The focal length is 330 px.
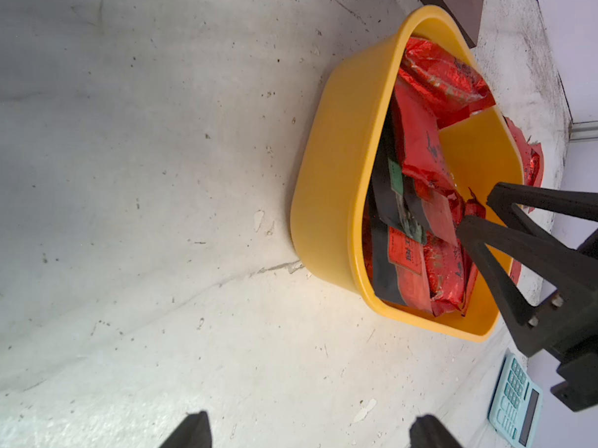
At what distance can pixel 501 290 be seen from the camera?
0.187 meters

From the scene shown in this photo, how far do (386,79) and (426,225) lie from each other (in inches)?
4.00

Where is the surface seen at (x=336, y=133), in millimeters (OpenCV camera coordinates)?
(20, -45, 180)

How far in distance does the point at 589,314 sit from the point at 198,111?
0.662 ft

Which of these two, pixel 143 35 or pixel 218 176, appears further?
pixel 218 176

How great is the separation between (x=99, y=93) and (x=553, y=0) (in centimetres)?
61.7

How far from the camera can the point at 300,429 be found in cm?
22.8

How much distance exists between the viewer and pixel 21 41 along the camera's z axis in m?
0.125

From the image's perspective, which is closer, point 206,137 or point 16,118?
point 16,118

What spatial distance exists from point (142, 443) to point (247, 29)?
202mm

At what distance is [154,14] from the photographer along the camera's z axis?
0.500 feet

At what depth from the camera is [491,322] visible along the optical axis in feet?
0.947

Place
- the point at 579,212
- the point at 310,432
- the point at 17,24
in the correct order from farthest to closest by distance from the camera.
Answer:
1. the point at 310,432
2. the point at 579,212
3. the point at 17,24

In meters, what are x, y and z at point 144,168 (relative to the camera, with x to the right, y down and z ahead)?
(-0.068, -0.022, 0.153)

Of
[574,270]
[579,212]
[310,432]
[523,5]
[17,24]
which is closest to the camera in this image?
[17,24]

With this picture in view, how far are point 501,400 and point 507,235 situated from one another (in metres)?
0.492

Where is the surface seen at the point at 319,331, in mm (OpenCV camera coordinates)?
(15, 73, 235)

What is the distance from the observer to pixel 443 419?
1.296 feet

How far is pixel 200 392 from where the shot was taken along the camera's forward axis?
176mm

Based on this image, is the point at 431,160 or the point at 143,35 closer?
the point at 143,35

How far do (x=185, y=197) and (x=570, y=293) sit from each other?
188 mm

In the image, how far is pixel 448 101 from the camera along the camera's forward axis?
0.705 feet

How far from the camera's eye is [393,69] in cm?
15.9
